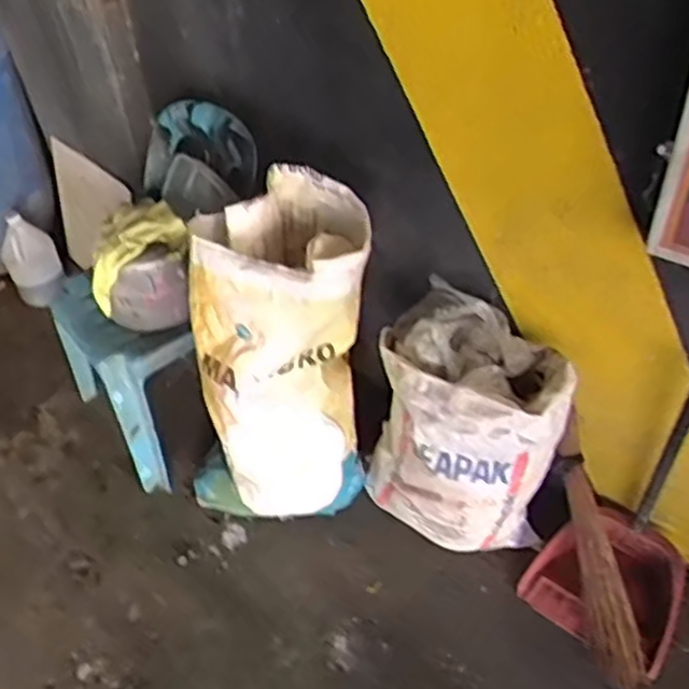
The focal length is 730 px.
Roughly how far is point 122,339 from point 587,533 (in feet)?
3.66

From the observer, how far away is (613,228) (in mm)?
1201

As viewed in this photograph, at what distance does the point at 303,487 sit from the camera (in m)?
1.63

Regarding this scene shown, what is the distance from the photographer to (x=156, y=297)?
5.260ft

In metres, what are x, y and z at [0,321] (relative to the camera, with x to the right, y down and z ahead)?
(-1.034, -0.070, 2.185)

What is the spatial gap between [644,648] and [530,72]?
3.782 ft

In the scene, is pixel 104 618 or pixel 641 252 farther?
pixel 104 618

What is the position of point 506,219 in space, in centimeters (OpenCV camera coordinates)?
(30.2, -23.4, 135.7)

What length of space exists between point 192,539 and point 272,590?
237 mm

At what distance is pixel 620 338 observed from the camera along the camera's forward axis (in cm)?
138.4

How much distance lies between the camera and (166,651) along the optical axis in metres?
1.56

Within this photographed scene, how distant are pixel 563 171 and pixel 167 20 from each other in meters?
1.03

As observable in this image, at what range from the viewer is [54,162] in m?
2.22

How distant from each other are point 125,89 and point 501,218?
1046mm

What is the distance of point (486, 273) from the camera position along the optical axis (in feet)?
4.89

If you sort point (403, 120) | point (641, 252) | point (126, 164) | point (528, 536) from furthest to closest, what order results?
point (126, 164), point (528, 536), point (403, 120), point (641, 252)

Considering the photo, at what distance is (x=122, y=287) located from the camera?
5.225ft

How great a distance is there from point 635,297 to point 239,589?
104.8 centimetres

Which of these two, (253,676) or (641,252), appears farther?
(253,676)

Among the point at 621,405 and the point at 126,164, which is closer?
the point at 621,405

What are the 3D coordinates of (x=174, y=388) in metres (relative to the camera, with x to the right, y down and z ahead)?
(-0.464, 0.119, 1.988)

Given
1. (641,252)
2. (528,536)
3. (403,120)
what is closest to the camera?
(641,252)

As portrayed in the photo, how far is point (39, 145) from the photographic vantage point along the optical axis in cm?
224.0
